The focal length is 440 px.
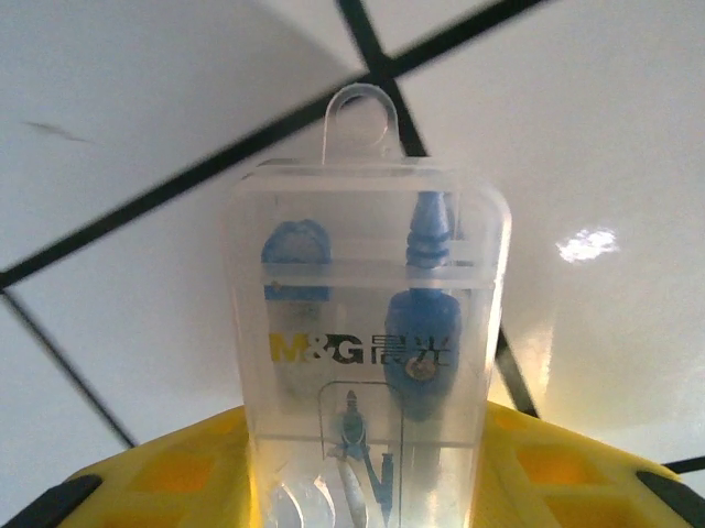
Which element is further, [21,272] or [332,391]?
[21,272]

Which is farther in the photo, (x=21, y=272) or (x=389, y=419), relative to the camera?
(x=21, y=272)

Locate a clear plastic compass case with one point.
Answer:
(369, 330)

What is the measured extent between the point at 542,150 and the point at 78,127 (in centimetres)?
8.5

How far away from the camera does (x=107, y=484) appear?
6.2 centimetres

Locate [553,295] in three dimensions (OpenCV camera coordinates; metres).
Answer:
(0.038, 0.005, 0.083)

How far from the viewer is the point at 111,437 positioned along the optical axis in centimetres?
11.8

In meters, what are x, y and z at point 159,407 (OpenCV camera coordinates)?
(-0.049, 0.036, 0.110)

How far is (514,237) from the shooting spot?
7.9 centimetres

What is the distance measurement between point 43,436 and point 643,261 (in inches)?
6.08

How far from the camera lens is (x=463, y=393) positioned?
6.9 centimetres

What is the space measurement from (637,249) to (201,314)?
88 millimetres

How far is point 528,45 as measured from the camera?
67mm

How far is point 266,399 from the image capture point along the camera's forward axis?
0.071 meters

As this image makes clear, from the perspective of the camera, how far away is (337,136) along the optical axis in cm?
7.6

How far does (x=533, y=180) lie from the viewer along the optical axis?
75mm

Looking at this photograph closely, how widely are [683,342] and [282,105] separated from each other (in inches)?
3.44
